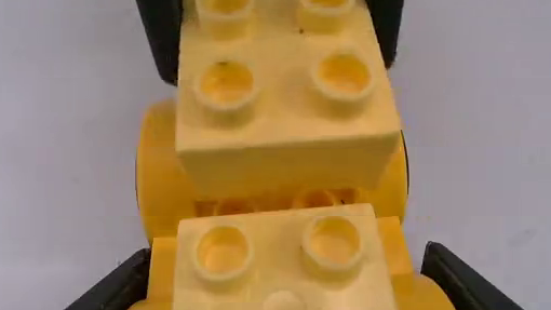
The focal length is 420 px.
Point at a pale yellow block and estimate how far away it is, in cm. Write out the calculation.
Location: (277, 290)
Opposite edges: (174, 287), (391, 287)
Size in the image = 391 - 174 = 217 px
Real size: about 3.2 cm
Depth = focal length * real size / size in the image = 420 * 3.2 / 217 = 6.2 cm
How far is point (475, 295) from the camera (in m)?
0.068
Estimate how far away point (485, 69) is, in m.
0.147
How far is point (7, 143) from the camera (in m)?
0.135
